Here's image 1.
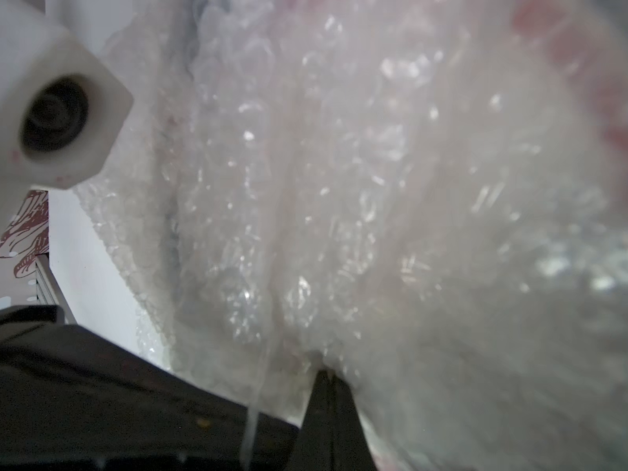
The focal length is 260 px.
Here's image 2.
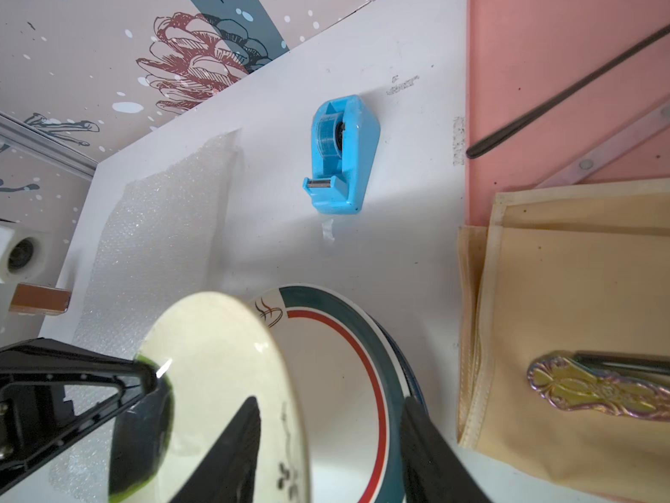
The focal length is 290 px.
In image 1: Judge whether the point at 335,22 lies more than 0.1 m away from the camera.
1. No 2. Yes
1
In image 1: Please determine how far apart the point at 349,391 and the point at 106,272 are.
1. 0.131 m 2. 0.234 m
2
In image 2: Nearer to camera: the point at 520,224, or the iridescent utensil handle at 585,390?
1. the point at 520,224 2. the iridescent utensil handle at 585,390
2
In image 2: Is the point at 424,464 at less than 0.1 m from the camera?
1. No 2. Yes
2
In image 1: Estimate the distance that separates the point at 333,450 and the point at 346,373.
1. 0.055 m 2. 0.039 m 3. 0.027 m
3
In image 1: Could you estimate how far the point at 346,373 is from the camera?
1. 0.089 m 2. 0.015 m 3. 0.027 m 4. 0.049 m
1
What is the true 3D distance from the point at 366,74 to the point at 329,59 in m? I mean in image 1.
0.011 m
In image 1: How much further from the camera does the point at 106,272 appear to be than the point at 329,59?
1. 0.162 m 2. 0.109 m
1
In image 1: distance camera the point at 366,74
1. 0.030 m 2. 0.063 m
2
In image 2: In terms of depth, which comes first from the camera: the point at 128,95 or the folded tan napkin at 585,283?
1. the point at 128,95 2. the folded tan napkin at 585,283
2
